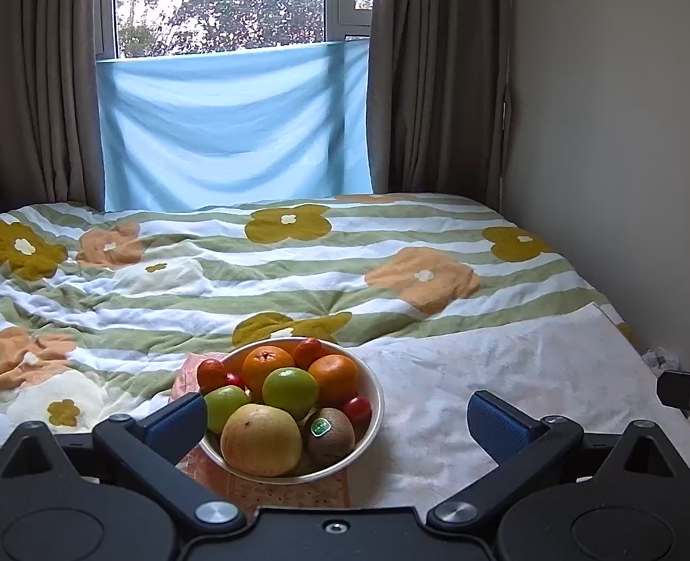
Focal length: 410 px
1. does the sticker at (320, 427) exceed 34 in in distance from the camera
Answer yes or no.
No
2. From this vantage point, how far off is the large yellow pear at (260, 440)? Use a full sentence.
Looking through the camera, the large yellow pear at (260, 440) is about 12.5 in away.
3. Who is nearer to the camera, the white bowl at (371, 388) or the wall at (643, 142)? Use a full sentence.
Comparing the white bowl at (371, 388) with the wall at (643, 142), the nearer to the camera is the white bowl.
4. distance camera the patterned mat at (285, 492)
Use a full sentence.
From the lens, the patterned mat at (285, 492) is about 13.4 in away.
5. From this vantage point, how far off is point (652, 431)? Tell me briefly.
Point (652, 431) has a depth from the camera of 3.0 in.
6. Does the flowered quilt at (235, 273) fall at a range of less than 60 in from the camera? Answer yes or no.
Yes
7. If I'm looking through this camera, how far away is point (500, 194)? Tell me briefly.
The distance from the camera to point (500, 194) is 63.7 in.
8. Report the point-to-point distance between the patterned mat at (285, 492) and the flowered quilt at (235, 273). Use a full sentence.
The vector from the patterned mat at (285, 492) to the flowered quilt at (235, 273) has a length of 29.6 in.
